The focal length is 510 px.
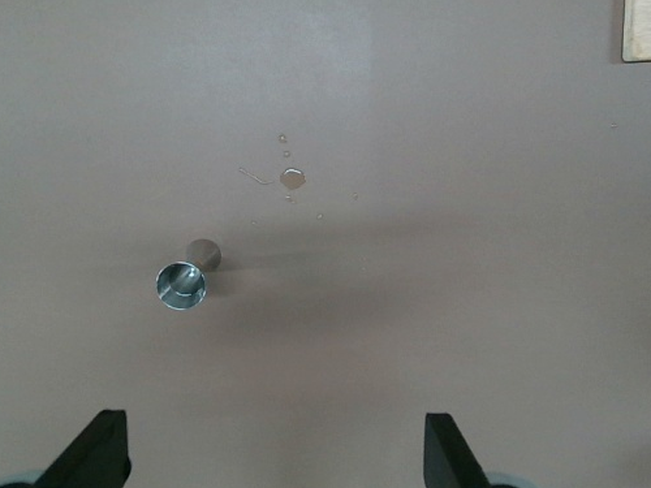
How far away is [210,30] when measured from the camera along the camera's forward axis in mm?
526

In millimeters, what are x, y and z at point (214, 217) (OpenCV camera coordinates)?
(-128, -30, 577)

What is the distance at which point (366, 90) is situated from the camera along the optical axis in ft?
1.814

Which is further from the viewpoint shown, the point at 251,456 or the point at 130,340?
the point at 251,456

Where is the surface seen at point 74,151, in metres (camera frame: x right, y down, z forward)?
(-0.279, -0.103, 0.548)

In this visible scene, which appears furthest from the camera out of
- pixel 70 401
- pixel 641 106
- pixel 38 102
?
pixel 70 401

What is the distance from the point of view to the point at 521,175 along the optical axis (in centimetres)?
58.8

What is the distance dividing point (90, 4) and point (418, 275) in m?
0.471

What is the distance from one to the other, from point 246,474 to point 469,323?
349 millimetres

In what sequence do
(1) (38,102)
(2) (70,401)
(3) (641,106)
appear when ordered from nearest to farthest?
(1) (38,102) → (3) (641,106) → (2) (70,401)

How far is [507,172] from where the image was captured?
586mm

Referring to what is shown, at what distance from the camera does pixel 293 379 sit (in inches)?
25.00

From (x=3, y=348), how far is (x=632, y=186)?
777mm

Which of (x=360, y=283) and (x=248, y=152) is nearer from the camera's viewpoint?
(x=248, y=152)

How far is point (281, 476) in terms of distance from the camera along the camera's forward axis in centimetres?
66.8

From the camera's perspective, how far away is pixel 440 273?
0.612m

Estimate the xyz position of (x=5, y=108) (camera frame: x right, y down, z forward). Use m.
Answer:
(-0.349, -0.148, 0.532)

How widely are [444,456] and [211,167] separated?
48.0 cm

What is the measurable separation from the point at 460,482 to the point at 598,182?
0.573 meters

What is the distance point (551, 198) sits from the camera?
0.597 m

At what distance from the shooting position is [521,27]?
546 mm

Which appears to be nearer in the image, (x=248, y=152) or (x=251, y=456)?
(x=248, y=152)

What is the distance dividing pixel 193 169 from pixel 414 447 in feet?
1.483
